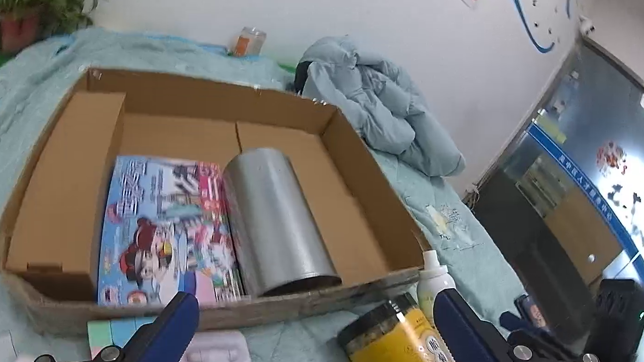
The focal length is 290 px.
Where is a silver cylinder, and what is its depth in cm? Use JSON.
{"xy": [277, 241], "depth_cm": 24.0}
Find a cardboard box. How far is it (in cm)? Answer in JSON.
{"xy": [113, 112], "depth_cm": 26.7}
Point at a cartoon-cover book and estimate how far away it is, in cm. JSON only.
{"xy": [167, 241], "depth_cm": 23.4}
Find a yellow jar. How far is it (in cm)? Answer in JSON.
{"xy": [395, 349], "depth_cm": 22.1}
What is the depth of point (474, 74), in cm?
132.7
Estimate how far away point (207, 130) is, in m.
0.427
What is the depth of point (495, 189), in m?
2.294
